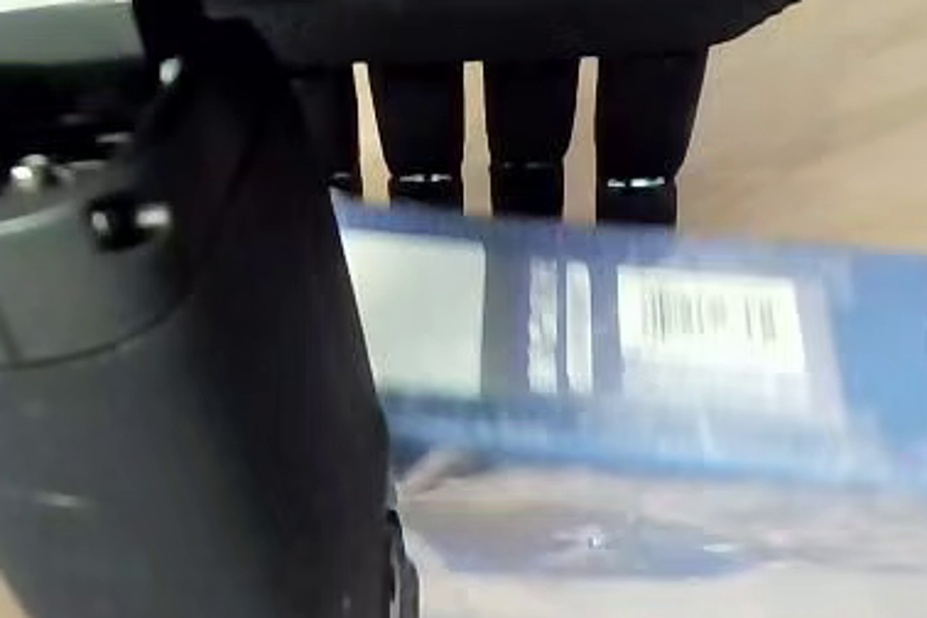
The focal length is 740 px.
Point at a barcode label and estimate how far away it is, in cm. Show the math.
Pixel: (682, 317)
Edge pixels: (618, 315), (799, 328)
Apparent size = √((799 - 618)² + (328 - 315)²) = 181 px
Physical size ≈ 2.4 cm
Depth = focal length × physical size / apparent size = 740 × 2.4 / 181 = 9.8 cm
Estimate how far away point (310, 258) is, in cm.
6.2
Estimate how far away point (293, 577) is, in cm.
6.2
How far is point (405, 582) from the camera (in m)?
0.093
